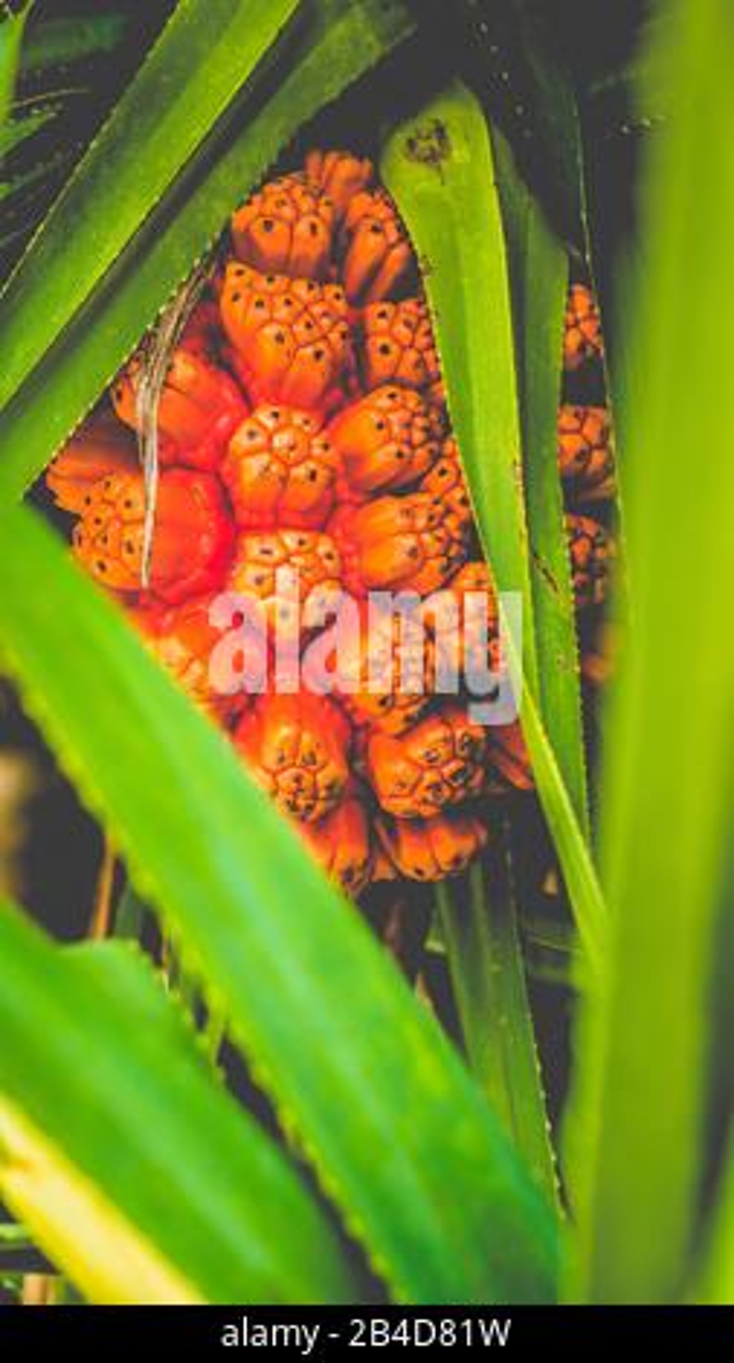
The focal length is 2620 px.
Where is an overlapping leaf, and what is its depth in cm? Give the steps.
Position in the image: (488, 416)
Edges: (436, 102), (593, 964)
Span in the image = sqrt((593 - 436)^2 + (964 - 102)^2) = 876 px
Physical span ≈ 22.6 cm
Distance = focal length * physical span / span in the image = 2620 * 22.6 / 876 = 67.6 cm
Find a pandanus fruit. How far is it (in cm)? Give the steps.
Position in the image: (326, 523)
Edges: (262, 187), (390, 877)
Span in the image = sqrt((390 - 262)^2 + (877 - 187)^2) = 702 px
Physical span ≈ 19.1 cm
Distance = focal length * physical span / span in the image = 2620 * 19.1 / 702 = 71.3 cm
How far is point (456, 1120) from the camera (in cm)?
48.2
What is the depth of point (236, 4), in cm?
65.9
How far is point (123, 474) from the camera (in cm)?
72.4
